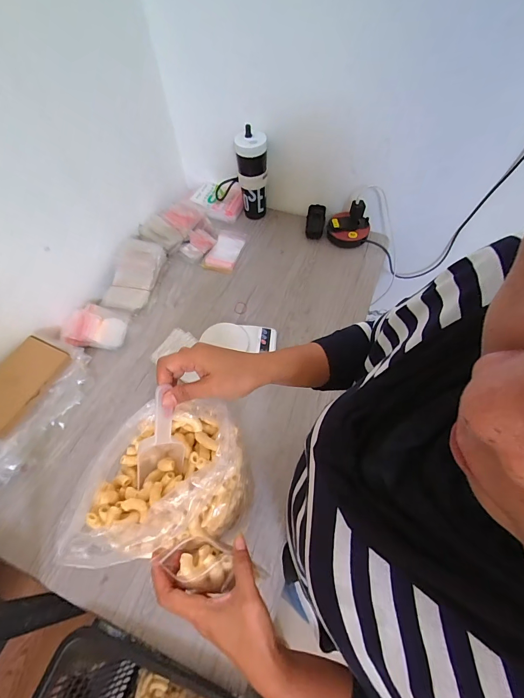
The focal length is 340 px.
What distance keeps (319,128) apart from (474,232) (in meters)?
0.523

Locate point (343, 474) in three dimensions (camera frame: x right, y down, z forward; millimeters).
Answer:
(66, 102, 275)

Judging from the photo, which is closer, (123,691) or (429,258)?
(123,691)

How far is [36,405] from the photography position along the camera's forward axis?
0.683 meters

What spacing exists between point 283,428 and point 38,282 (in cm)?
63.7

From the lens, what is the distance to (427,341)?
10.71 inches

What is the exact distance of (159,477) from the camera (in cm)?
41.5

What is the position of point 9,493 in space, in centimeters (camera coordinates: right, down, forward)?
(-50.2, 28.7, 66.8)

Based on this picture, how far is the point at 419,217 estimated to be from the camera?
3.181 ft

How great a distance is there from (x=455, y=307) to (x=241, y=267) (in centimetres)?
75.5

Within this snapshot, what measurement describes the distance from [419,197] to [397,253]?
178mm

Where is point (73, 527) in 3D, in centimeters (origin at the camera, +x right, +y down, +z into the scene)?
(-18.4, 17.4, 32.8)

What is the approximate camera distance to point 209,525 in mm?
376

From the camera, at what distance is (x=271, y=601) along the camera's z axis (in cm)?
58.5

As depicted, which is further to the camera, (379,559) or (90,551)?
(90,551)

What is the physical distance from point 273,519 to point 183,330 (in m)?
0.475

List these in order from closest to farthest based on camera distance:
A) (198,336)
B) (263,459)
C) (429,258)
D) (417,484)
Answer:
(417,484) → (263,459) → (198,336) → (429,258)

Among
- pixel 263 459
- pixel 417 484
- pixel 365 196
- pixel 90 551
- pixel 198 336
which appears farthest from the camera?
pixel 365 196

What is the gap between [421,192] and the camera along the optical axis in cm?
90.0

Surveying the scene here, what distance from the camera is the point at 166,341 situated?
79.0 cm

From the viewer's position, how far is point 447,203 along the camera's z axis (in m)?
0.929

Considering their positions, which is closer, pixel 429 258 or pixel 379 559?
pixel 379 559

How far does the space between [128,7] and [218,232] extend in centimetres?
50.8
